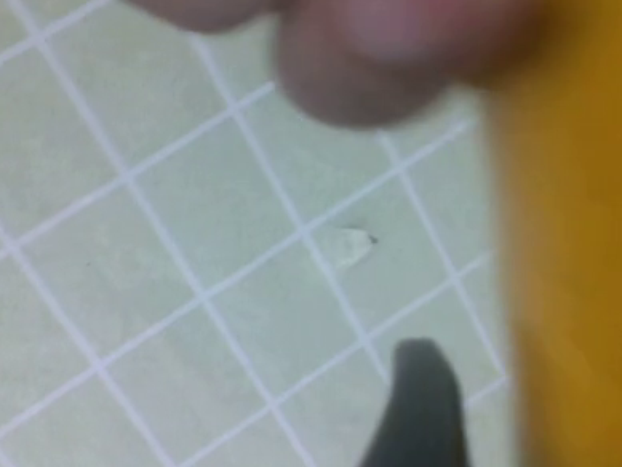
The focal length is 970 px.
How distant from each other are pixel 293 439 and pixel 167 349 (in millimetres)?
58

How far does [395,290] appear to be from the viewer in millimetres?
339

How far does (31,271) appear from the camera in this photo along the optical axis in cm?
29.5

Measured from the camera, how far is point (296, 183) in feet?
1.041

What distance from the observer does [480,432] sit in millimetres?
364

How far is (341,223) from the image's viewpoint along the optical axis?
326 mm

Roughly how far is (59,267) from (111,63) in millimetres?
64

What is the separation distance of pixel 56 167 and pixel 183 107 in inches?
1.65

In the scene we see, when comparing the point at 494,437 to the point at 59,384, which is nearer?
the point at 59,384

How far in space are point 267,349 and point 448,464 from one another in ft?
0.799

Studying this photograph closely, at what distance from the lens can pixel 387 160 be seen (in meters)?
0.327

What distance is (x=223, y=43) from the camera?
0.299 meters

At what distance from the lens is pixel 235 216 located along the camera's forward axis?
0.313 meters

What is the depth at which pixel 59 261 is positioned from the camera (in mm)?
297

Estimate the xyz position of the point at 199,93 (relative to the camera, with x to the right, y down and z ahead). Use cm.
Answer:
(-3.5, -4.3, 30.0)

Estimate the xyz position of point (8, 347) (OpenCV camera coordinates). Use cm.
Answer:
(-9.2, 3.5, 29.8)

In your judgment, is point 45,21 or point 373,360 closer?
point 45,21

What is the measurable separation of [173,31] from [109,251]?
0.070 metres

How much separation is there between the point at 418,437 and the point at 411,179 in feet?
0.803

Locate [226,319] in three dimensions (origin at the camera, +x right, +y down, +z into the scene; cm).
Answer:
(-2.8, 2.8, 32.0)
